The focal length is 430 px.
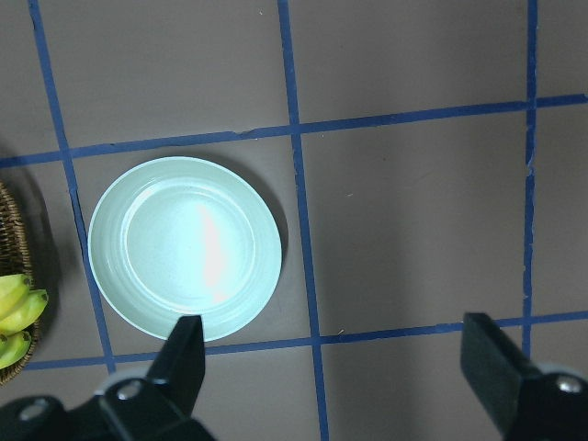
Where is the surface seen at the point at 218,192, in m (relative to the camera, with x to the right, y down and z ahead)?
(-0.085, -0.027, 0.439)

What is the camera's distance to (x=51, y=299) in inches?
18.75

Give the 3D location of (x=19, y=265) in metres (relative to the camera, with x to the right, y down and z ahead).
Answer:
(-0.295, 0.049, 0.449)

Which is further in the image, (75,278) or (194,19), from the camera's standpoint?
(75,278)

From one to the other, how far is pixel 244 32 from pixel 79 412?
0.388m

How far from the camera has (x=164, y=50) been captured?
41.9 centimetres

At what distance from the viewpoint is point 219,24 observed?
0.414 m

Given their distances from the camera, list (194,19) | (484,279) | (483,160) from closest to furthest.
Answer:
1. (194,19)
2. (483,160)
3. (484,279)

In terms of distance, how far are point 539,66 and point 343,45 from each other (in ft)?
0.643

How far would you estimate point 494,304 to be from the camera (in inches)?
18.81

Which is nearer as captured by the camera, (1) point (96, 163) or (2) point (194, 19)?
(2) point (194, 19)

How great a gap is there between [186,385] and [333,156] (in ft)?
1.129

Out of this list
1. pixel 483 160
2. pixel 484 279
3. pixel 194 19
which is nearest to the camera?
pixel 194 19

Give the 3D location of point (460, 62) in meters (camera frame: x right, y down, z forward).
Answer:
(0.157, -0.154, 0.422)

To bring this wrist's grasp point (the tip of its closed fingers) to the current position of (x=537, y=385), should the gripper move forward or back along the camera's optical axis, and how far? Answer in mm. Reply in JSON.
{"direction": "back", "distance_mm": 56}

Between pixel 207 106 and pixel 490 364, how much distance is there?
0.376m

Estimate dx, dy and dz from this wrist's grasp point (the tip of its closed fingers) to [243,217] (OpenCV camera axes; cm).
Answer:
(-7.2, -4.1, 28.7)

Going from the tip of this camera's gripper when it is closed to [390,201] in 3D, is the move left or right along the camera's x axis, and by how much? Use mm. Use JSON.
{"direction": "right", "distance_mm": 83}

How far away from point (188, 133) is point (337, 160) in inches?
6.07

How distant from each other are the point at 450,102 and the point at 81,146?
37.7 centimetres

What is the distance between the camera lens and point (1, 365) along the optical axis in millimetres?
418

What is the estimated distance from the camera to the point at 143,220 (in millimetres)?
448

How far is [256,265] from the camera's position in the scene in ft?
1.492

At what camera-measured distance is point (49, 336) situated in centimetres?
48.6

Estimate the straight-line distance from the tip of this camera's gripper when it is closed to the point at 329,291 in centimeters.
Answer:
31.8

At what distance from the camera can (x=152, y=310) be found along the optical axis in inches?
18.28

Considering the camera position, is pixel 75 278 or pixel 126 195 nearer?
pixel 126 195
